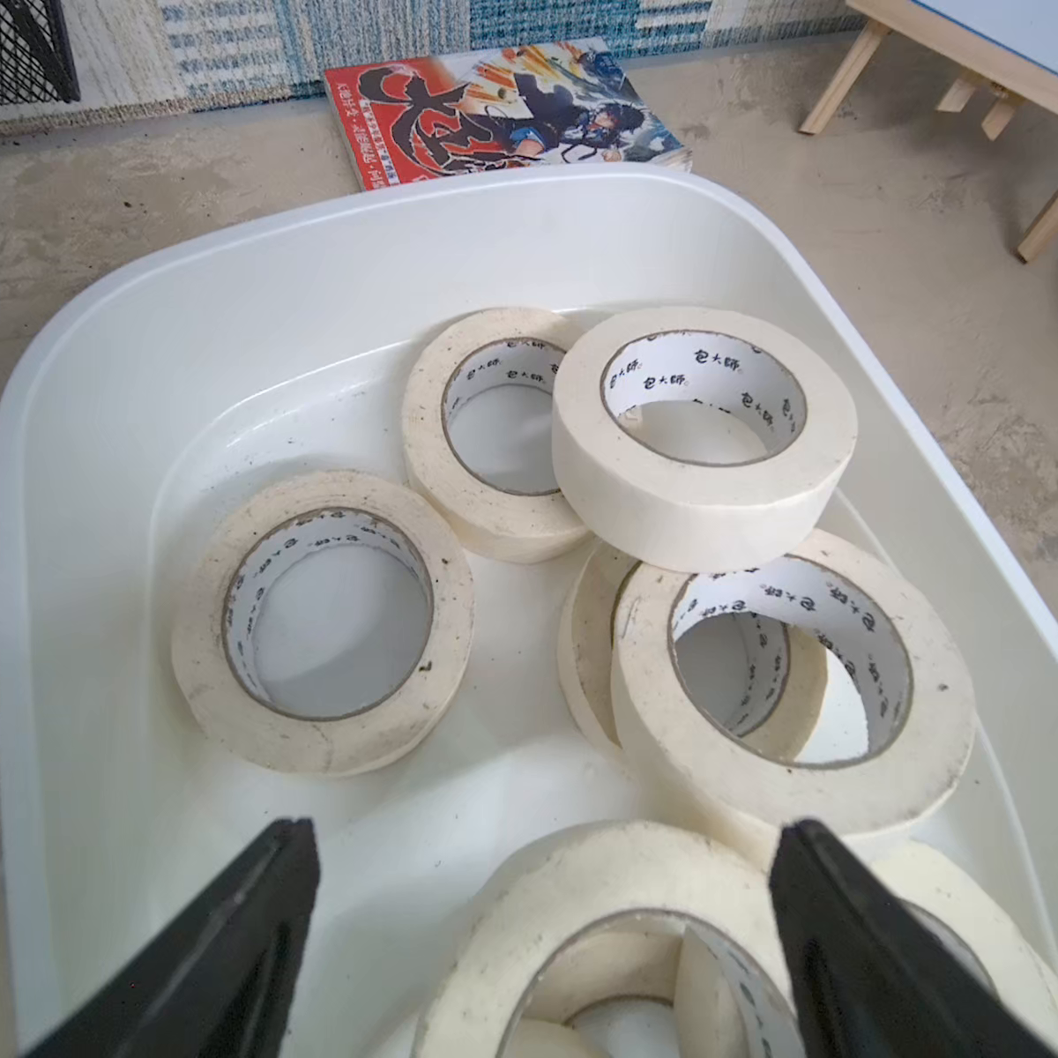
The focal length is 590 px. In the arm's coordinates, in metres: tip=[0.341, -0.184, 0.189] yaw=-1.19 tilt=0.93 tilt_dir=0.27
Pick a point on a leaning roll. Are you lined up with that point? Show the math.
Leaning roll: at (614, 880)
Spot straight below the gripper: (495, 831)
Error right in the image ≈ 0.025 m
Error up in the image ≈ -0.009 m
Image right, in the arm's axes = (cos(yaw), sin(yaw)) = (cos(-1.19), sin(-1.19)) = (0.372, -0.928)
Image up, in the arm's axes = (-sin(yaw), cos(yaw)) = (0.928, 0.372)
Move = error right × image right + error up × image up = 0.025 × (0.372, -0.928) + (-0.009) × (0.928, 0.372) = (0.001, -0.027) m
Target = tip + move = (0.341, -0.184) + (0.001, -0.027) = (0.342, -0.211) m
Length of the move = √(0.001² + (-0.027)²) = 0.027 m
Lined up (within 0.02 m)? 0.027 ≥ 0.02, so no
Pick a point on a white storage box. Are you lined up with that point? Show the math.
White storage box: at (7, 550)
Spot straight below the gripper: (495, 831)
Error right in the image ≈ -0.149 m
Error up in the image ≈ 0.071 m
Image right, in the arm's axes = (cos(yaw), sin(yaw)) = (cos(-1.19), sin(-1.19)) = (0.372, -0.928)
Image up, in the arm's axes = (-sin(yaw), cos(yaw)) = (0.928, 0.372)
Move = error right × image right + error up × image up = -0.149 × (0.372, -0.928) + 0.071 × (0.928, 0.372) = (0.010, 0.165) m
Target = tip + move = (0.341, -0.184) + (0.010, 0.165) = (0.351, -0.019) m
Length of the move = √(0.010² + 0.165²) = 0.165 m
Lined up (within 0.02 m)? 0.165 ≥ 0.02, so no
